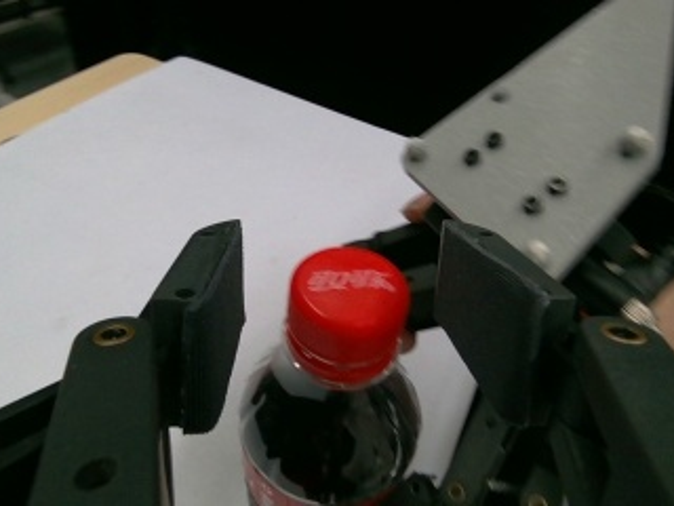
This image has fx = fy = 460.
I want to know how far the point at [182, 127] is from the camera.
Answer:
About 20in.
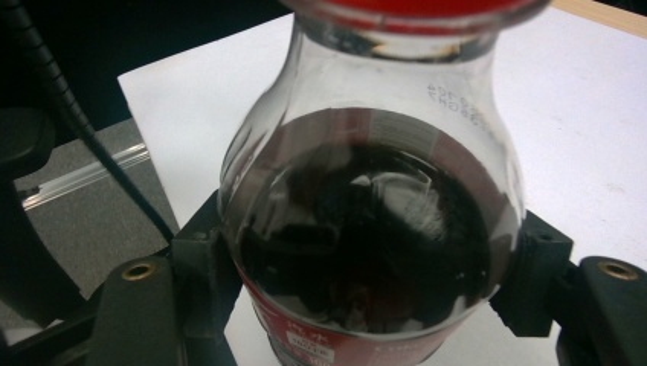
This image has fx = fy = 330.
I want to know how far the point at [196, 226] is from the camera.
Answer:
About 3in.
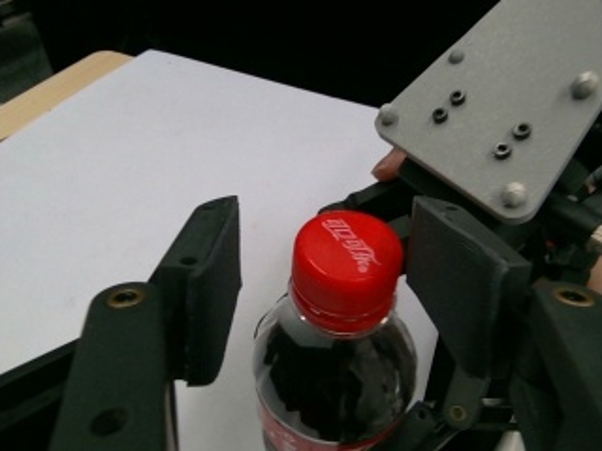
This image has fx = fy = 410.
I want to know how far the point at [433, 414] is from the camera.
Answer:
About 7in.
